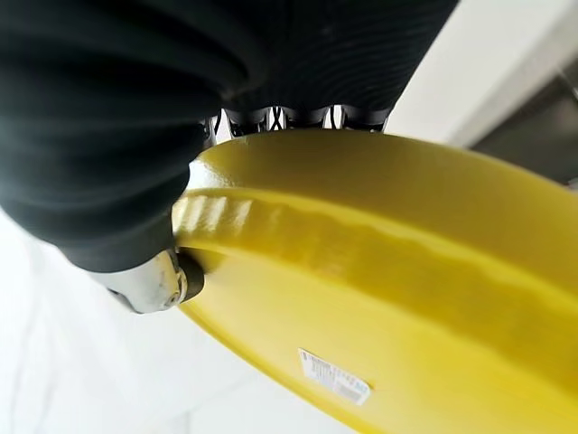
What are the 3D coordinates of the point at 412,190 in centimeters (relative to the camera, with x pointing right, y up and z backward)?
(2.9, 0.9, -6.1)

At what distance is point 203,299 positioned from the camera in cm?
15.9

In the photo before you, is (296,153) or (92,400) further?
(92,400)

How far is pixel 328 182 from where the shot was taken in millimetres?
69

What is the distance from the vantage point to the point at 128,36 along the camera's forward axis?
40mm

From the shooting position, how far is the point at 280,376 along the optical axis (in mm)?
224

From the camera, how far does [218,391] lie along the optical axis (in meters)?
0.612

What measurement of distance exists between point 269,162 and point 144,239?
3.8cm

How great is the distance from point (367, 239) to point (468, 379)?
0.301ft

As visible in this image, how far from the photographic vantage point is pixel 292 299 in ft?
0.382

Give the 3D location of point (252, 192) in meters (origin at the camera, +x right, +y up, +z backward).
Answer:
(-0.006, 0.011, -0.077)

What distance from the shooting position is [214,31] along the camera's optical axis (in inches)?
1.89

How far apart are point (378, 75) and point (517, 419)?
6.04 inches

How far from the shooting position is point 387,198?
6.2 centimetres

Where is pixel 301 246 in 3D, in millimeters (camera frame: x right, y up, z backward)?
(6, -4, -67)

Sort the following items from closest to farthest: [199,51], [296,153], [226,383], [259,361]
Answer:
[199,51] → [296,153] → [259,361] → [226,383]

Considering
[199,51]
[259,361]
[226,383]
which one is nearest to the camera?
[199,51]

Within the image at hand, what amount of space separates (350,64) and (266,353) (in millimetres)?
177

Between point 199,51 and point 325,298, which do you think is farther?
point 325,298

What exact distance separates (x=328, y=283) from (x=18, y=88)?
6.0cm

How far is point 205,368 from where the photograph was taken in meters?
0.621

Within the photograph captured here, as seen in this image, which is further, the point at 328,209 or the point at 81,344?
the point at 81,344

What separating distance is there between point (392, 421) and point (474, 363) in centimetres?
14.0
